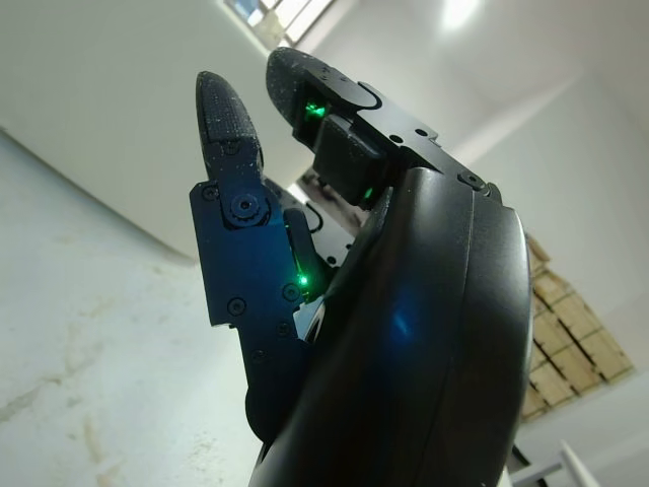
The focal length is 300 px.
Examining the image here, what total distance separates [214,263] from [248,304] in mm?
13

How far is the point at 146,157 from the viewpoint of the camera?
0.227 m

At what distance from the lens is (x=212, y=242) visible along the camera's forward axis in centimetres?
7.5

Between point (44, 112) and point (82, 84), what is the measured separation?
3.7 centimetres

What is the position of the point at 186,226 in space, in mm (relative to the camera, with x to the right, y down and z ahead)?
(-107, -10, 255)

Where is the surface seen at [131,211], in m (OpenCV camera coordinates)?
(-0.149, -0.022, 0.248)

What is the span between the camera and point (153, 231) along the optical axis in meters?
0.256

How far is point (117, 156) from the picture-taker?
0.226 metres

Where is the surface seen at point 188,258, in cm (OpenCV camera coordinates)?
(-11.2, 1.8, 27.2)

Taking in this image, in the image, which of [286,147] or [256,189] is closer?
[256,189]

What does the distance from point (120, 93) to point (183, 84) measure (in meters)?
0.044

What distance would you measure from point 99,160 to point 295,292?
231 mm

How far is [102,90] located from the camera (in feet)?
0.667

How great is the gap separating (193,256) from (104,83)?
0.142 m

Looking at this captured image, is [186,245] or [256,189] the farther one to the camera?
[186,245]

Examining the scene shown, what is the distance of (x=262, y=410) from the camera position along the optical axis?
6.7 cm

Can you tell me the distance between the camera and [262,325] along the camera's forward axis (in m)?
0.070

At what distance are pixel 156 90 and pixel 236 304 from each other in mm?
196

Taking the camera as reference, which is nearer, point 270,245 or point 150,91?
point 270,245

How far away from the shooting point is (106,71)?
7.76 inches

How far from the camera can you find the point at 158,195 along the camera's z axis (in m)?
0.241
